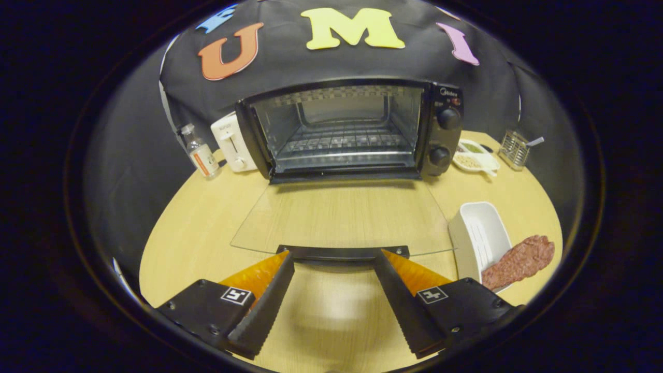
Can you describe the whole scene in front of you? I see a light wooden table with a black toaster oven whose glass door is open, and my two gripper fingers reach in from the bottom. A small bottle and a white object stand to the left of the oven, while a white container, a brown textured item and a metal grater-like object are on the right. Behind the table is a dark cloth with colourful letters on it.
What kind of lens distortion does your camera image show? Strong fisheye distortion with dark edges
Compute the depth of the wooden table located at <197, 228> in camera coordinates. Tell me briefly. 9.5 inches, roughly.
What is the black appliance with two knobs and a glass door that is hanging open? A toaster oven
